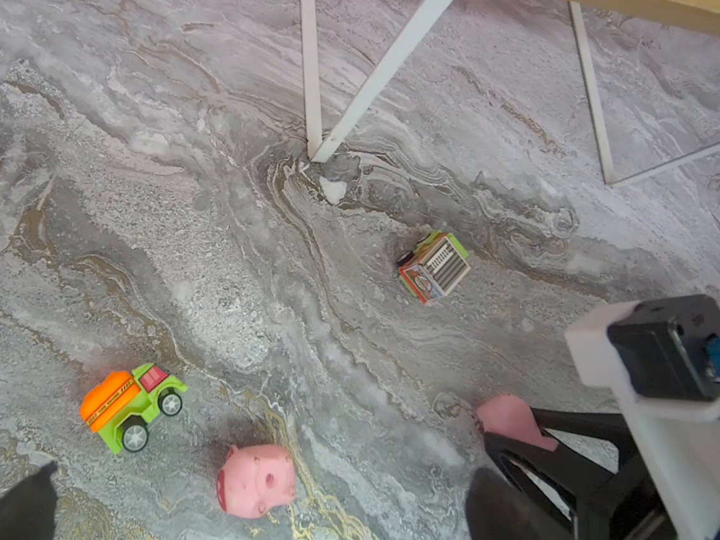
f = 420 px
* **lens-to-spot at [684, 210] distance (millimeters):** 478
* **the spot at [288, 282] camera distance (millimeters):** 278
* **the spot at [508, 166] vs the spot at [91, 65] closest:** spot at [91, 65]
* **distance the spot at [91, 65] to the spot at [684, 210] (millimeters):** 528
